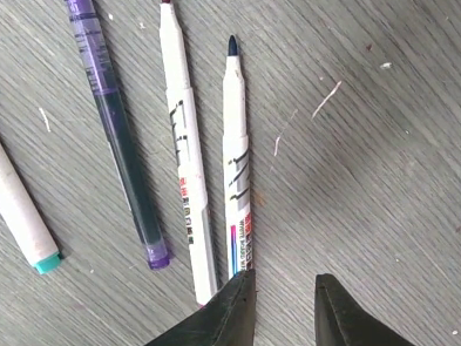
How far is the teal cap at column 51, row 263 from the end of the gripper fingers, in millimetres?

119 millimetres.

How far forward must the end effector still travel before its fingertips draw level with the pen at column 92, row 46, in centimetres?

8 centimetres.

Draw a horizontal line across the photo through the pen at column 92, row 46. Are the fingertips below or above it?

Below.

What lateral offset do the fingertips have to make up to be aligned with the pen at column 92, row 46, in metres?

0.07 metres to the left.

